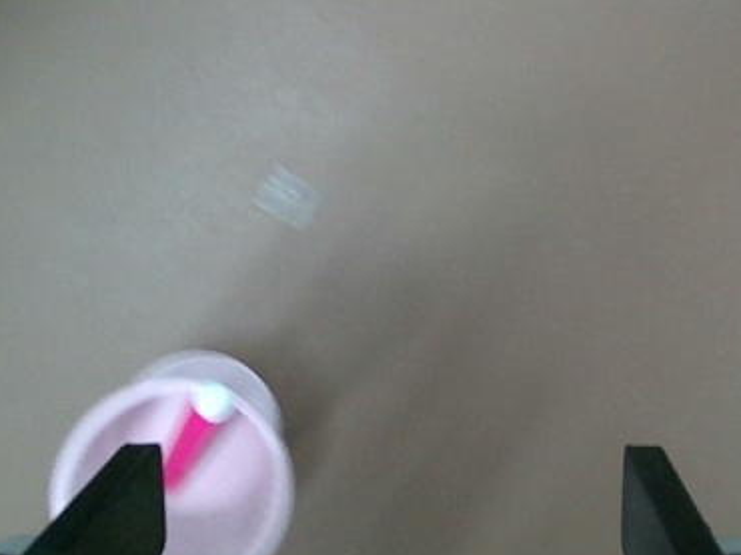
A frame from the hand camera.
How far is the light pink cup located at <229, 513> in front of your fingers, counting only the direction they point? About 0.20 m along the axis.
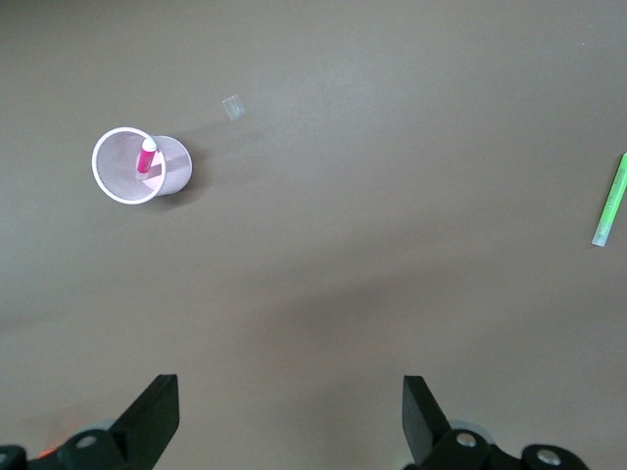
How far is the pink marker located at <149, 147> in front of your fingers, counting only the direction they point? About 0.28 m along the axis.
